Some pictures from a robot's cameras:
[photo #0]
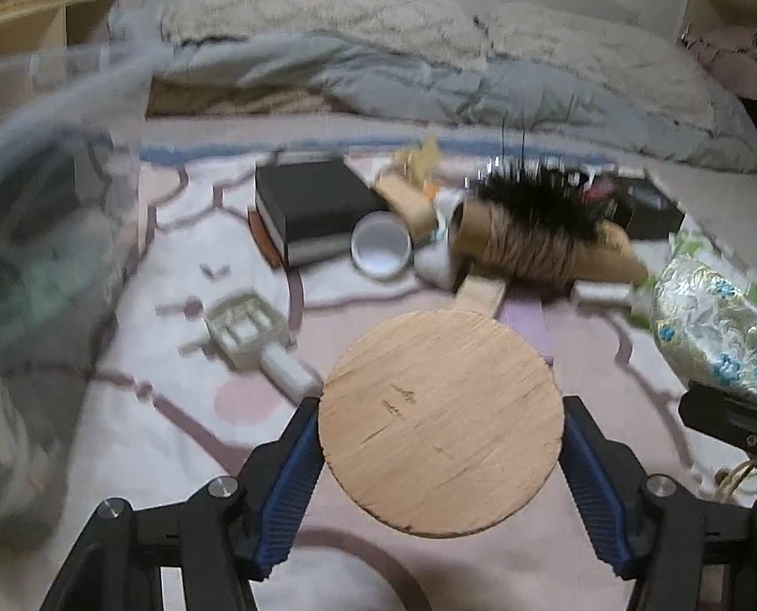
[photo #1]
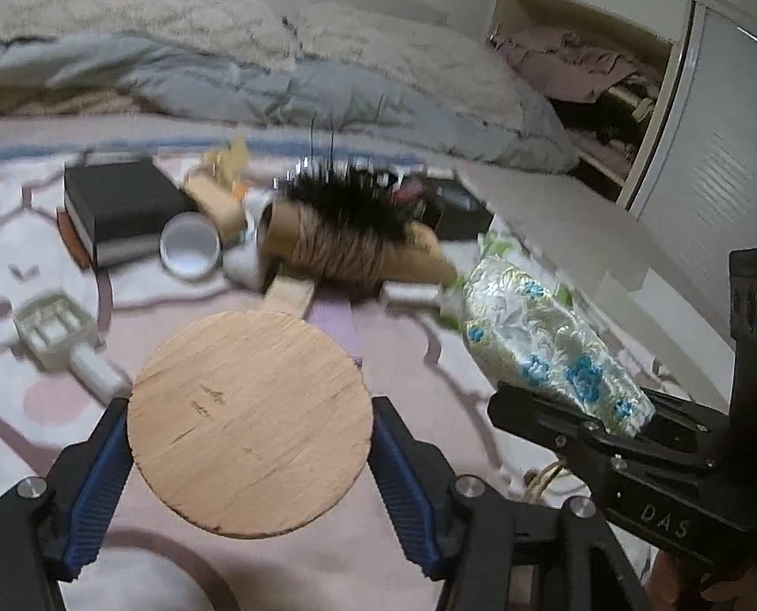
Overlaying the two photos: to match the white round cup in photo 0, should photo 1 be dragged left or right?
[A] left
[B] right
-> B
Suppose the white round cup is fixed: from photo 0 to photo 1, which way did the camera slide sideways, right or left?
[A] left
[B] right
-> B
